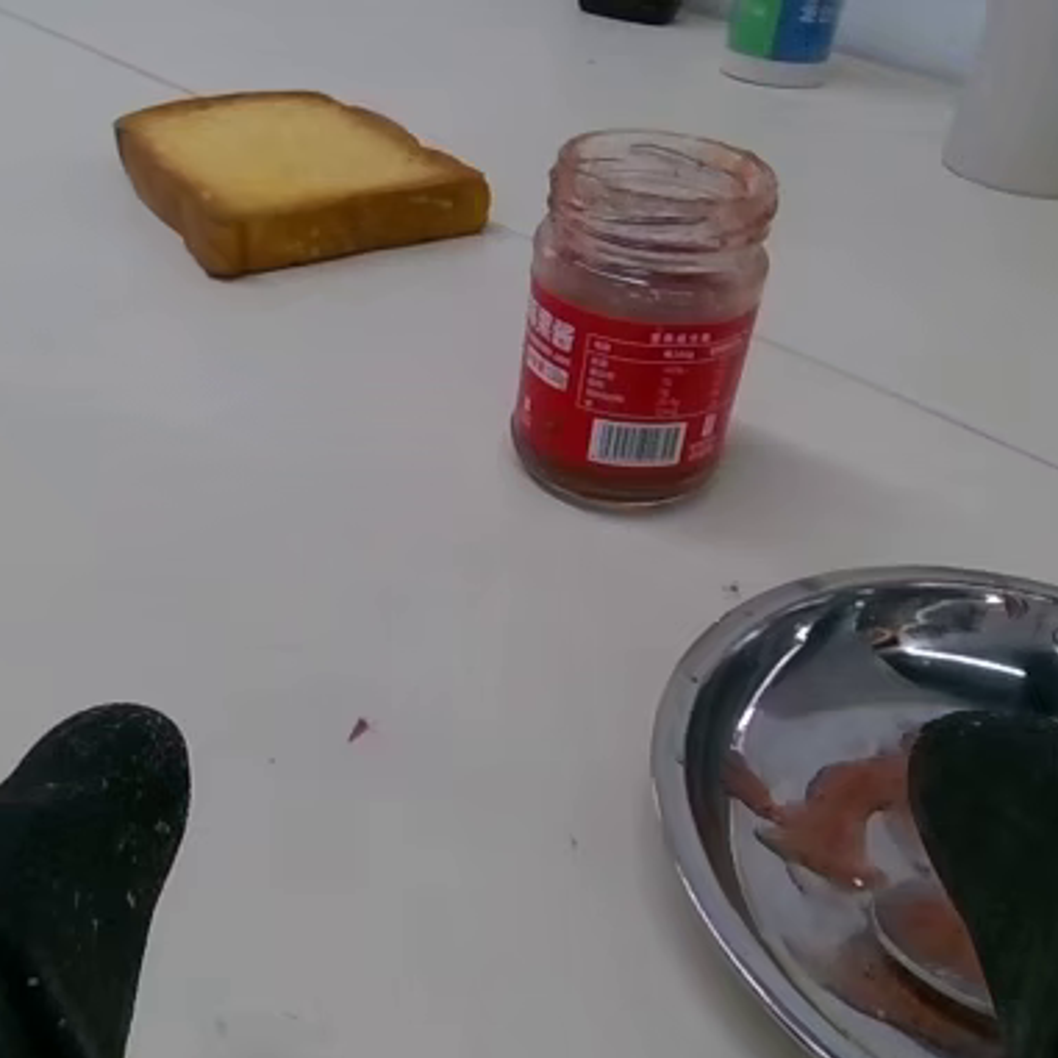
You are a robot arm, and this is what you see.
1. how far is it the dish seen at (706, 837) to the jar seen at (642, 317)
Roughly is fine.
13 cm
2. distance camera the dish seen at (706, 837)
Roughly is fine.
19 cm
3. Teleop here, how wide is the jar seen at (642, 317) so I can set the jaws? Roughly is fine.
6 cm
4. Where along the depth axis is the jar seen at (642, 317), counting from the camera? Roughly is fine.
26 cm
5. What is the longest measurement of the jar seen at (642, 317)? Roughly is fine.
9 cm
